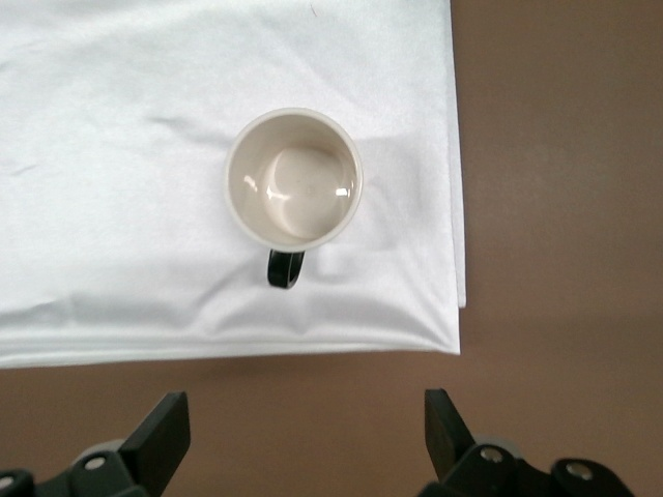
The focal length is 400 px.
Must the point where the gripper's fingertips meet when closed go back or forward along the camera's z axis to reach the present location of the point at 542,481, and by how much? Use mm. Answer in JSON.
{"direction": "back", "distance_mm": 63}

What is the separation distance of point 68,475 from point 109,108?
0.35 meters

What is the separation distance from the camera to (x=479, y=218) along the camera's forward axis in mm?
343

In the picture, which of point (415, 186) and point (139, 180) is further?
point (139, 180)

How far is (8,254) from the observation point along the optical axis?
375 millimetres

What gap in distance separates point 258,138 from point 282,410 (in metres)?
0.24

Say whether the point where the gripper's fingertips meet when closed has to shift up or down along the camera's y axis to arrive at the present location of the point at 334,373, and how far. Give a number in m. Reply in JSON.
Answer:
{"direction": "down", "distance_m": 0.051}

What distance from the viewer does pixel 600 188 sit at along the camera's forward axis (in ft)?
1.09

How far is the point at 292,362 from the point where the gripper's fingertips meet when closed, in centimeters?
20.5

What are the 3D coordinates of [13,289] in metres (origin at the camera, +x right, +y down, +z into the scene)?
(-0.303, 0.037, 0.376)

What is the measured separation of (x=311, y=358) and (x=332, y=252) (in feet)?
0.32

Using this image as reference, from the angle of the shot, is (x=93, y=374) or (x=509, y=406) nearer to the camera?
(x=509, y=406)

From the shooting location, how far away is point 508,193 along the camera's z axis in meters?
0.34

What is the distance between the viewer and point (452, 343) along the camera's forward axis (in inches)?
13.04

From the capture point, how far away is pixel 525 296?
34.2 centimetres

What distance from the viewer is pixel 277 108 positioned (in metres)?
0.35

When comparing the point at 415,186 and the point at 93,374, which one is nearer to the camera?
the point at 415,186

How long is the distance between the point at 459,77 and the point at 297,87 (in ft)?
0.45

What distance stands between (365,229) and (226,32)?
8.34 inches

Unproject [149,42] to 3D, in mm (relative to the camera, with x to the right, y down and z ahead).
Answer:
(-165, -186, 356)

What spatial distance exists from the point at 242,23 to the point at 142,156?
149mm

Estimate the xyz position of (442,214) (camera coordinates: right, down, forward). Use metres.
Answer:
(0.091, -0.030, 0.336)

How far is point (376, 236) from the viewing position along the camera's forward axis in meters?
0.34

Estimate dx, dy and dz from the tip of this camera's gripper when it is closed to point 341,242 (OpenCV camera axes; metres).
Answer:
(0.017, -0.066, 0.183)

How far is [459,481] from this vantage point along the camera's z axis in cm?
9.1
